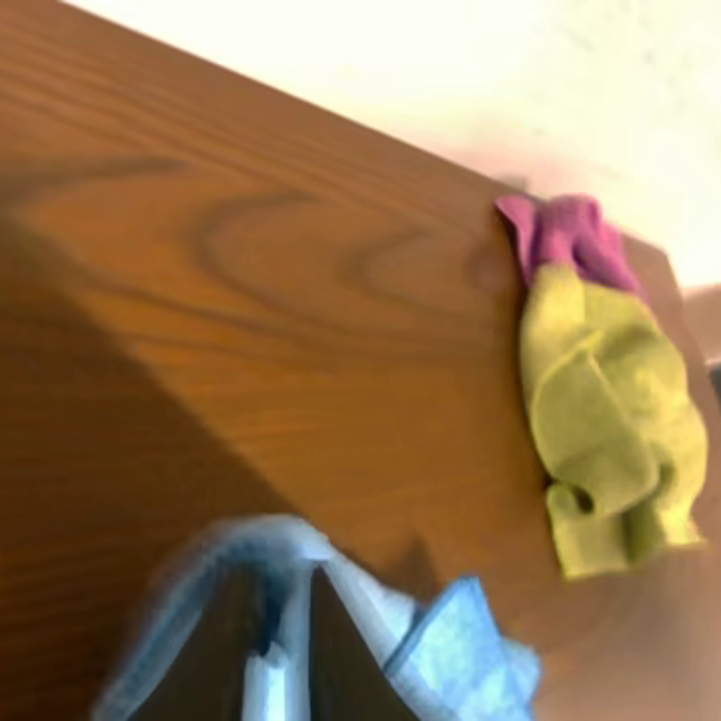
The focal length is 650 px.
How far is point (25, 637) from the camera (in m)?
0.192
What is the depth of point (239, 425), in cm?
27.5
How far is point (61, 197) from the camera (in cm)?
24.8
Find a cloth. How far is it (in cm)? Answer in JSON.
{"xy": [615, 421], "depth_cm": 44.2}
